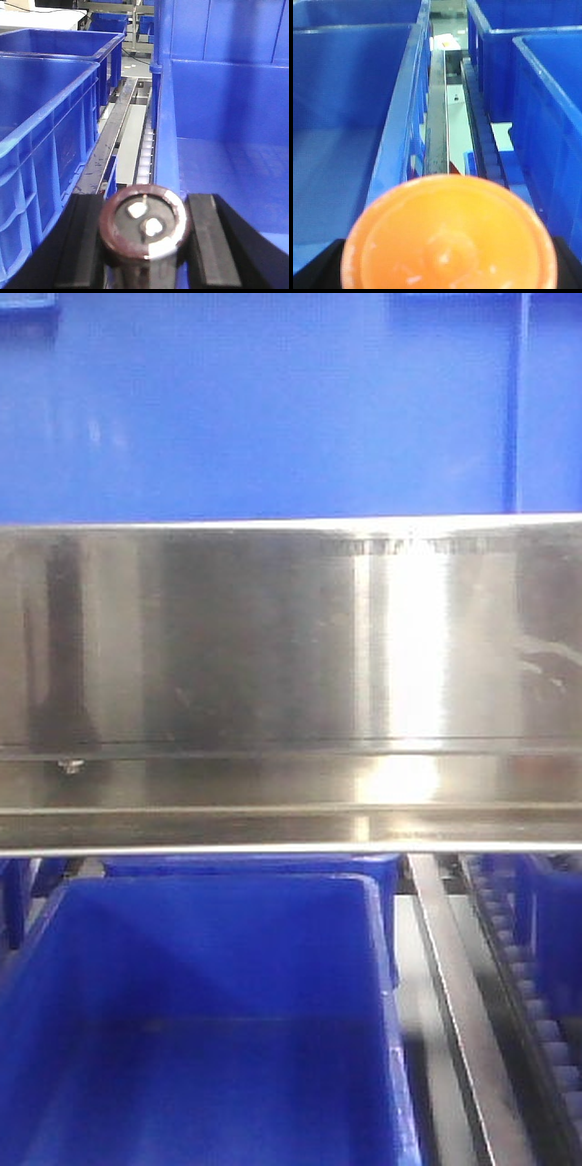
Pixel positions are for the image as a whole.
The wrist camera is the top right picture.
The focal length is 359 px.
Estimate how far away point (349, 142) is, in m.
0.580
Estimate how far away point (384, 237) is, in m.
0.085
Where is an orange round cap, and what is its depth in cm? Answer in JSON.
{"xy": [450, 258], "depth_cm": 8.1}
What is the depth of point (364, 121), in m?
0.620
